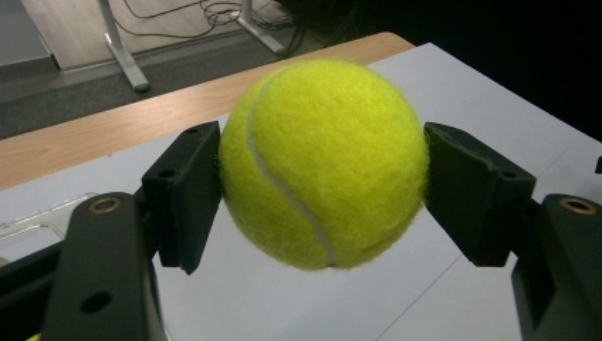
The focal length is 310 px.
Q: Which has the larger distance to the camera, pixel (x=359, y=269) or pixel (x=503, y=91)? Answer in a sentence.
A: Of pixel (x=359, y=269) and pixel (x=503, y=91), the one farther from the camera is pixel (x=503, y=91).
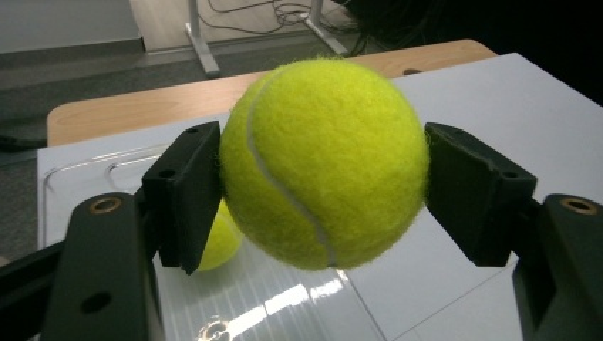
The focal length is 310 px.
Q: Which has the larger distance to the camera, pixel (x=327, y=218) or pixel (x=423, y=80)? Answer in a sentence.
A: Of pixel (x=327, y=218) and pixel (x=423, y=80), the one farther from the camera is pixel (x=423, y=80).
